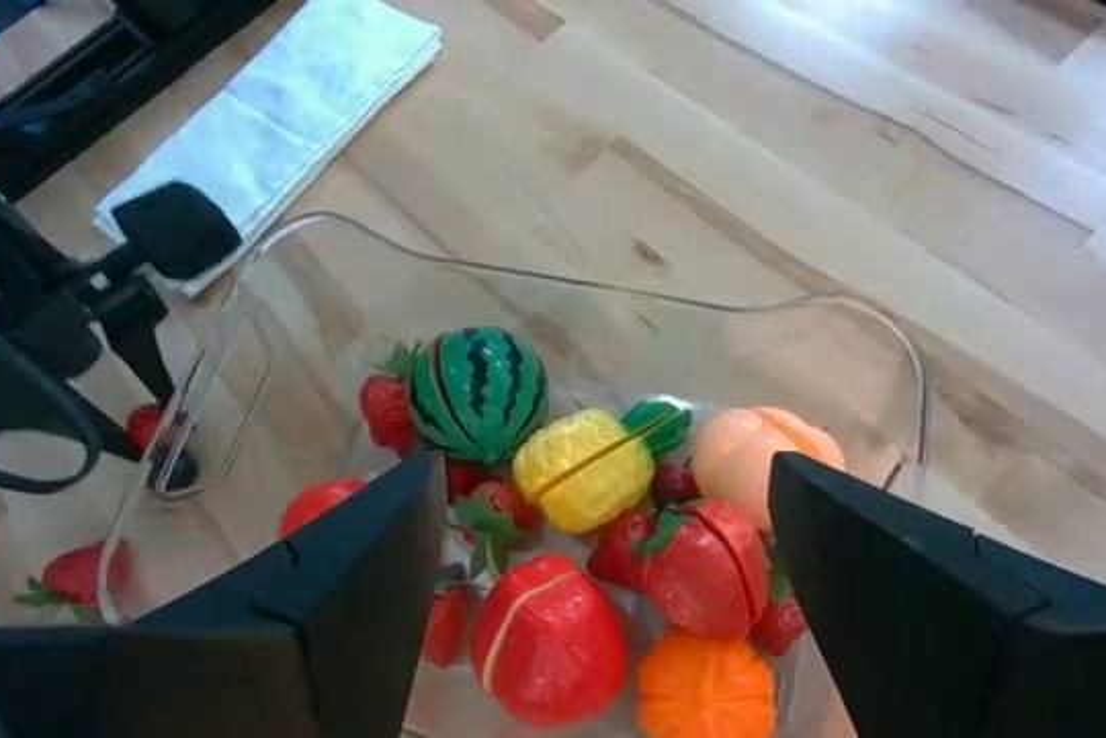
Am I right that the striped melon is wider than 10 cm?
No

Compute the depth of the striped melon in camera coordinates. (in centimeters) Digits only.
27.7

